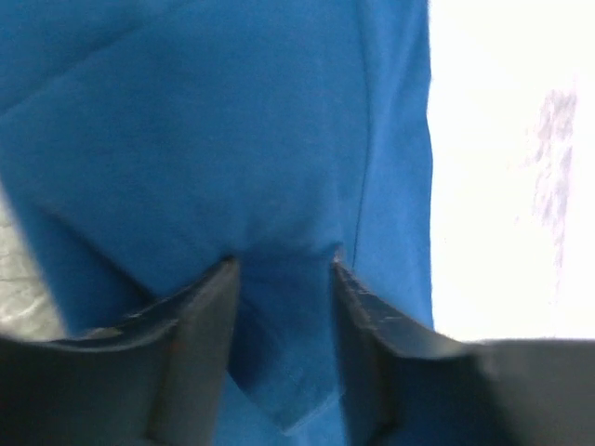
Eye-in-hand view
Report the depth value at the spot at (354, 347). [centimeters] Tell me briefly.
Looks like 8.9cm.
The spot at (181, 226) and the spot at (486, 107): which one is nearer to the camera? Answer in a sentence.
The spot at (181, 226) is closest.
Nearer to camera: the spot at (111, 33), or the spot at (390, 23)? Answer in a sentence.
The spot at (111, 33) sits closer.
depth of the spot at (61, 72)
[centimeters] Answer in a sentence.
The spot at (61, 72) sits about 10.3cm away.
